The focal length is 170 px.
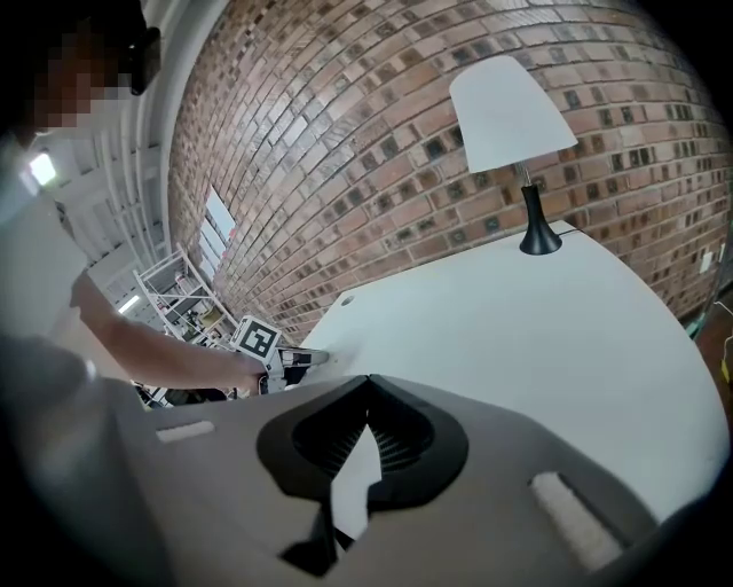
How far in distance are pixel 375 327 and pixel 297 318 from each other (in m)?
0.839

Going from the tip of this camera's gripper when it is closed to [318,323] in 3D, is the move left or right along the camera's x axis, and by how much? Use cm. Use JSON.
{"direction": "left", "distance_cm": 17.0}

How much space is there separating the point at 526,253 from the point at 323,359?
1.670 feet

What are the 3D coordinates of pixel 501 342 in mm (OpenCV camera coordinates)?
(183, 68, 197)

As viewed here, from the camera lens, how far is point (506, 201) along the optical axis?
0.340 meters

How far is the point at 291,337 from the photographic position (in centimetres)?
132.3

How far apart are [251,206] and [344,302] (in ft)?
2.090

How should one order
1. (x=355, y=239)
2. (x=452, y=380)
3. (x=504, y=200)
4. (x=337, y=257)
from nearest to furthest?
(x=452, y=380) < (x=504, y=200) < (x=355, y=239) < (x=337, y=257)

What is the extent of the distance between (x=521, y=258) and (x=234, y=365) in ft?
1.964

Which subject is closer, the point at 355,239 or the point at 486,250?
the point at 486,250

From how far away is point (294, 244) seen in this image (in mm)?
710

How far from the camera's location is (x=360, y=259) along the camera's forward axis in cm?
62.9

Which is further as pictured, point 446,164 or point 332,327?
point 332,327

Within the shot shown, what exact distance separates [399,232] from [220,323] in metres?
2.581

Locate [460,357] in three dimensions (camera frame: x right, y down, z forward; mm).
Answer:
(132, 92, 219)

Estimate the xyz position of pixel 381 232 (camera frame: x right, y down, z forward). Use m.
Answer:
(0.046, -0.193, 0.534)

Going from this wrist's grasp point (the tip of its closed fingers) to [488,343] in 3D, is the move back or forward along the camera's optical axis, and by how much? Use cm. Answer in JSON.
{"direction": "forward", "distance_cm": 10.2}

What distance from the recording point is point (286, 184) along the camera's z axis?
54.8 cm

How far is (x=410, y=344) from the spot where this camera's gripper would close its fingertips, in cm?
21.2

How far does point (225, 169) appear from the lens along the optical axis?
1.951 ft

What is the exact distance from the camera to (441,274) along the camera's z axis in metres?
0.431

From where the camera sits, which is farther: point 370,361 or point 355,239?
point 355,239

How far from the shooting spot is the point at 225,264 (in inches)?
43.73

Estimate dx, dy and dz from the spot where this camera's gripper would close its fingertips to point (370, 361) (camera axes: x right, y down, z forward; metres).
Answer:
(0.012, 0.079, 0.208)

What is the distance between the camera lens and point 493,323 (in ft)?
0.749

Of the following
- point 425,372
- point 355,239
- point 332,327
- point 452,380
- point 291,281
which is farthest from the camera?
point 291,281

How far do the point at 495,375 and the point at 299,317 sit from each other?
107.9cm
